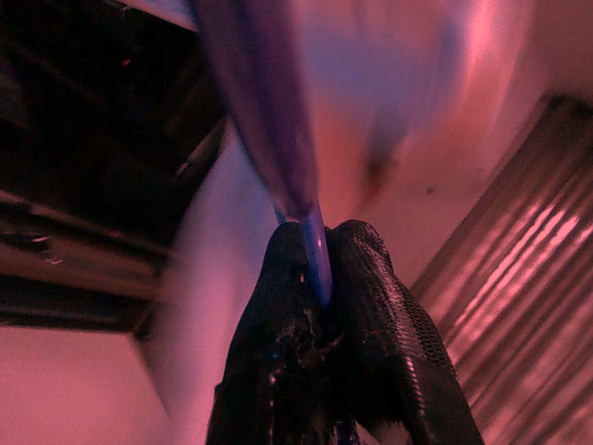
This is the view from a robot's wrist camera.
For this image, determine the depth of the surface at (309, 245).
2.8 inches.

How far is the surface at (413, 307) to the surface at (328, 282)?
About 0.6 inches, straight-line.

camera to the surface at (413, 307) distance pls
Roughly 2.5 inches.

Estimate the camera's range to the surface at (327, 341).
The camera is 2.5 inches from the surface at (327, 341).

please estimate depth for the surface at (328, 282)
I'd estimate 2.7 inches.

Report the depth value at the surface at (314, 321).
Roughly 2.5 inches.

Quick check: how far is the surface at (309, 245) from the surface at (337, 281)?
I'd say 0.3 inches.

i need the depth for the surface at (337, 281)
Somewhere near 2.7 inches.

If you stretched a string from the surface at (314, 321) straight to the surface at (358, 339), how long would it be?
Roughly 0.3 inches in a straight line.

